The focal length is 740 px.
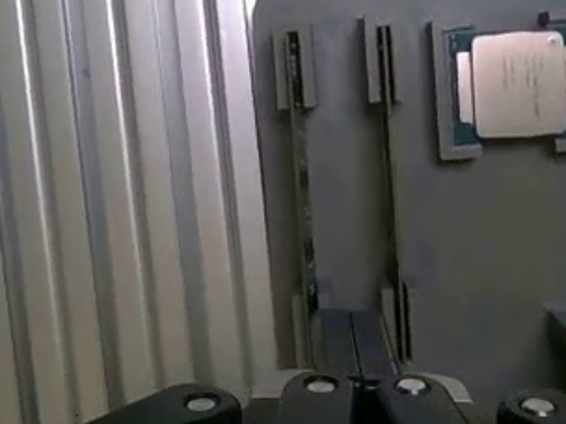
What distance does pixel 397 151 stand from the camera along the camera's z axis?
31.0 cm

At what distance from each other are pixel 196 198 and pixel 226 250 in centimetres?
2.6

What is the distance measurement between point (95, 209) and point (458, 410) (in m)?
0.24

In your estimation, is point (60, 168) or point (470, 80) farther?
point (60, 168)

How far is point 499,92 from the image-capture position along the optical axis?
291 mm

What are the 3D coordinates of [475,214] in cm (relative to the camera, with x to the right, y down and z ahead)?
(8.2, 0.1, 31.4)

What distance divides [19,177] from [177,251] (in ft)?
0.26

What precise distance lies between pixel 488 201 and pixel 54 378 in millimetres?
206

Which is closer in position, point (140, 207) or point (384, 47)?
point (384, 47)

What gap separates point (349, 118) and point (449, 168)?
4.8cm

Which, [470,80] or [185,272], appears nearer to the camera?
[470,80]

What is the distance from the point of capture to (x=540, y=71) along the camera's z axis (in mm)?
289

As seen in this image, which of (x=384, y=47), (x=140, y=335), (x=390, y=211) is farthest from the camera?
(x=140, y=335)

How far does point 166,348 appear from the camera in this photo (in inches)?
13.15

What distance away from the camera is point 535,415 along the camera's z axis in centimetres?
10.5

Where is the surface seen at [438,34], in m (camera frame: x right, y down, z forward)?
(0.063, -0.072, 0.291)

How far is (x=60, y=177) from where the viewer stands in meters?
0.33

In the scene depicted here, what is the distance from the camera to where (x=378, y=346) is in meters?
0.14

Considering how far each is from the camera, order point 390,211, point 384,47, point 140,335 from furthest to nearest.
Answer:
point 140,335, point 390,211, point 384,47

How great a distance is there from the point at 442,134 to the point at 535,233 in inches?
2.39

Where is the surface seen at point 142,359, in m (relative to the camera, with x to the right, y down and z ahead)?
(-0.062, 0.065, 0.335)

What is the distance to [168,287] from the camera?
330 millimetres

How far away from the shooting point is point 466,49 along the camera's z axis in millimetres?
292
